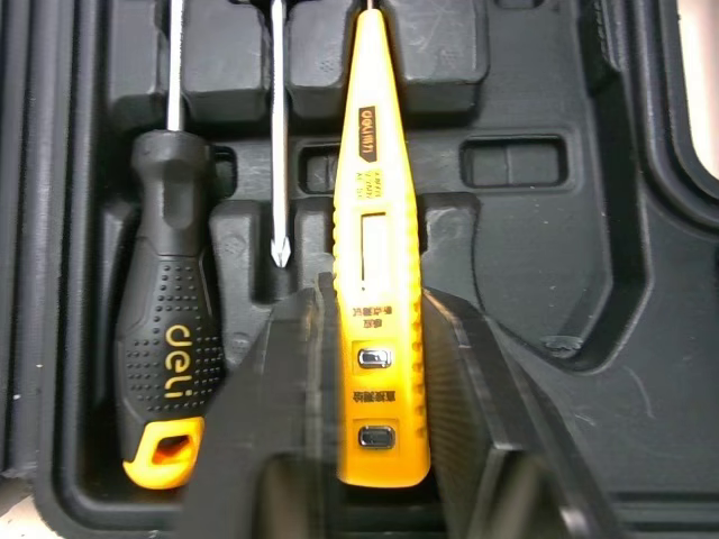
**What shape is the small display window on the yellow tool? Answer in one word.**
Rectangular

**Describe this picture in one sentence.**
A yellow voltage tester pen sits between dark gripper fingers over an open black tool case, with a black and yellow screwdriver and a thin metal shaft with a cross-shaped tip to its left.

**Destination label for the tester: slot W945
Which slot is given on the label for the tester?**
The label gives slot W945.

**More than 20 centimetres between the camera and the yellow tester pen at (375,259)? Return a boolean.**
False

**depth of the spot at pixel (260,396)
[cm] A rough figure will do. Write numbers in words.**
Six centimetres

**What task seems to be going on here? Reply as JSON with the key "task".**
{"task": "picking up or putting down a tester pen in a tool case"}

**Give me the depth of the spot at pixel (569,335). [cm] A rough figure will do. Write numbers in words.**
Eleven centimetres

